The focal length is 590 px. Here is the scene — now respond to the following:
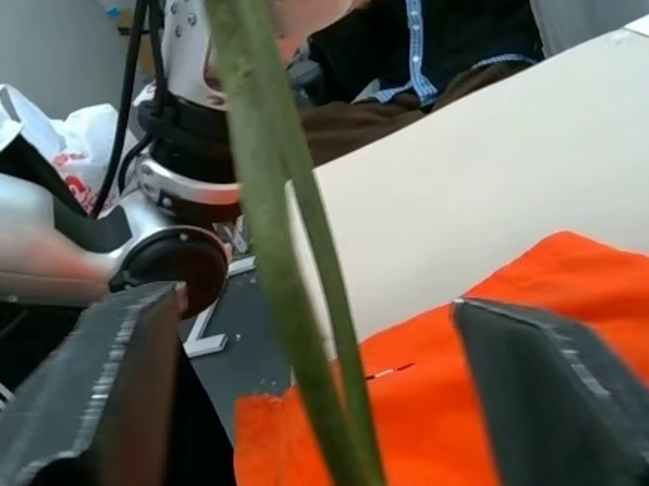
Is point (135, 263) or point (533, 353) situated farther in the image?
point (135, 263)

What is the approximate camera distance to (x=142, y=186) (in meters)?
0.323

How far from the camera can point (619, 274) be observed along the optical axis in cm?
33.5

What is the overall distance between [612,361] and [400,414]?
10.10 inches

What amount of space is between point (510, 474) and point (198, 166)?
0.822ft

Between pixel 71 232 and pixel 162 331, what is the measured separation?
27.8 cm

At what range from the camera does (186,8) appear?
0.259m

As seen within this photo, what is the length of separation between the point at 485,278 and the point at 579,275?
2.27 inches

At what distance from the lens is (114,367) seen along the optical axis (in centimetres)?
6.5

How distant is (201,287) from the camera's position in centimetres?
35.4

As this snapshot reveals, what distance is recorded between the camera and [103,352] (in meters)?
0.068

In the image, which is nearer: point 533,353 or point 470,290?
point 533,353

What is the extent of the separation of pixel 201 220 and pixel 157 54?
92 mm

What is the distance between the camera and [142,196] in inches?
12.93

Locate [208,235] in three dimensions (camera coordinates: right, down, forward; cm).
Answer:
(-6.7, -0.4, 33.8)

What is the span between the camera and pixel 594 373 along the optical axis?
7.1 centimetres

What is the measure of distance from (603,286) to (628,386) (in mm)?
291

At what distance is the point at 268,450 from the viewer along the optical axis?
0.346 metres

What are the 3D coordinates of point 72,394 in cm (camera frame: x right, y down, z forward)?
(-2.8, 1.7, 6.2)

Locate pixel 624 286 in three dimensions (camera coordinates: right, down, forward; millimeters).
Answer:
(160, 24, 327)

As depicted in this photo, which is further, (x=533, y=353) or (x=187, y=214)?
(x=187, y=214)
